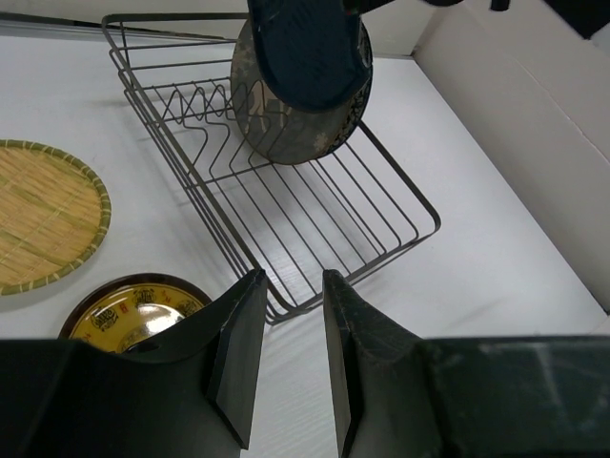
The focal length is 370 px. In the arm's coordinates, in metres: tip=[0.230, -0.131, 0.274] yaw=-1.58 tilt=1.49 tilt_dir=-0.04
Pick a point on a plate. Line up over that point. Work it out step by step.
Plate: pixel (134, 307)
Going straight down, the gripper lands at: (198, 397)
Error right in the picture ≈ -0.076 m
Error up in the picture ≈ 0.078 m
Picture right, in the arm's axes = (cos(yaw), sin(yaw)) = (cos(-1.58), sin(-1.58)) = (-0.009, -1.000)
Picture up, in the arm's axes = (-sin(yaw), cos(yaw)) = (1.000, -0.009)
Move = error right × picture right + error up × picture up = -0.076 × (-0.009, -1.000) + 0.078 × (1.000, -0.009) = (0.079, 0.075) m
New position = tip + move = (0.230, -0.131) + (0.079, 0.075) = (0.309, -0.056) m
Length of the move = √(0.079² + 0.075²) = 0.109 m
Already lined up (within 0.02 m)? 0.109 ≥ 0.02, so no
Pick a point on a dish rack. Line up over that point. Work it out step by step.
Dish rack: pixel (346, 212)
Going straight down, the gripper lands at: (198, 397)
Error right in the picture ≈ 0.176 m
Error up in the picture ≈ 0.269 m
Picture right, in the arm's axes = (cos(yaw), sin(yaw)) = (cos(-1.58), sin(-1.58)) = (-0.009, -1.000)
Picture up, in the arm's axes = (-sin(yaw), cos(yaw)) = (1.000, -0.009)
Move = error right × picture right + error up × picture up = 0.176 × (-0.009, -1.000) + 0.269 × (1.000, -0.009) = (0.267, -0.178) m
New position = tip + move = (0.230, -0.131) + (0.267, -0.178) = (0.497, -0.309) m
Length of the move = √(0.267² + (-0.178)²) = 0.321 m
Already lined up (within 0.02 m)? 0.321 ≥ 0.02, so no
